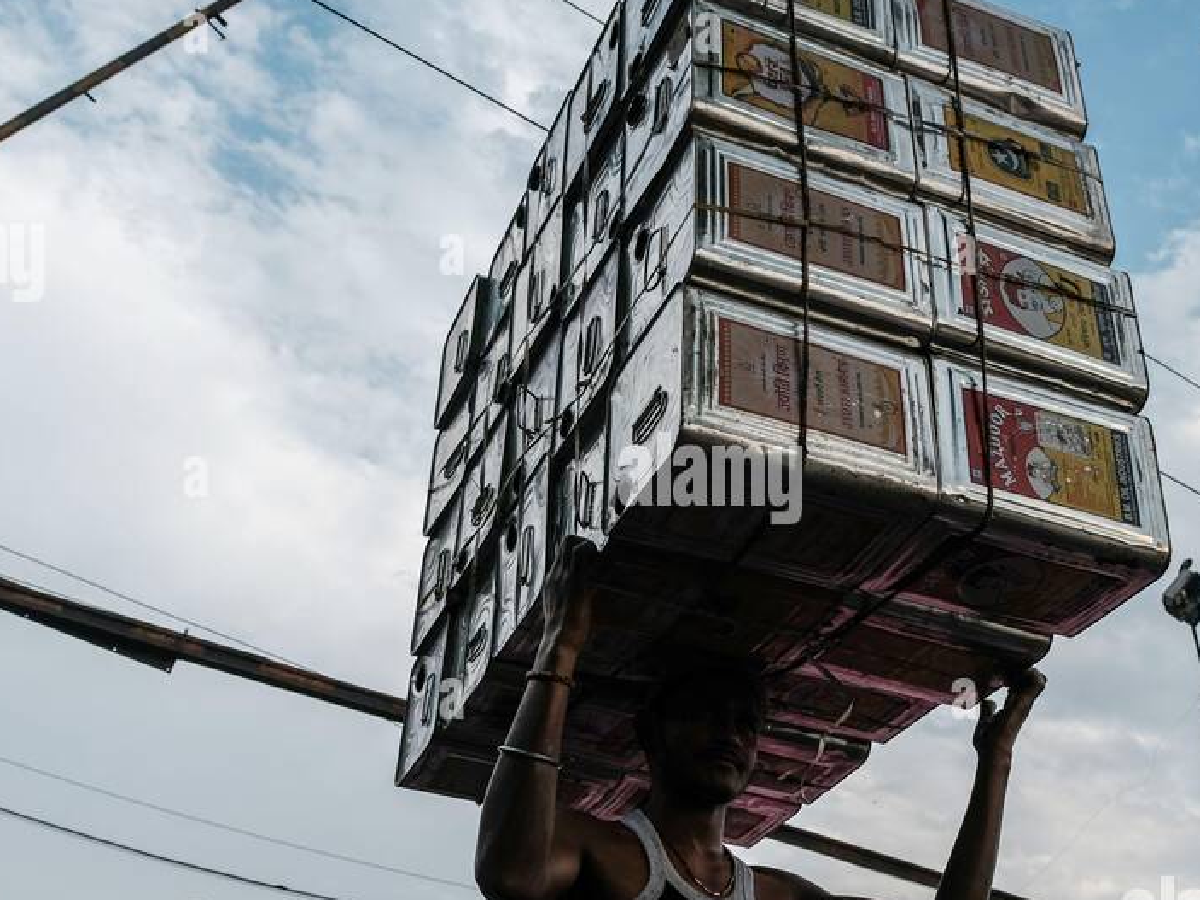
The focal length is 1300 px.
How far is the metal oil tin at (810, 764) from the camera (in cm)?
345.7
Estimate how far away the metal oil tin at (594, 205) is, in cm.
360.0
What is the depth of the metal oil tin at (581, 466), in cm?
303.1
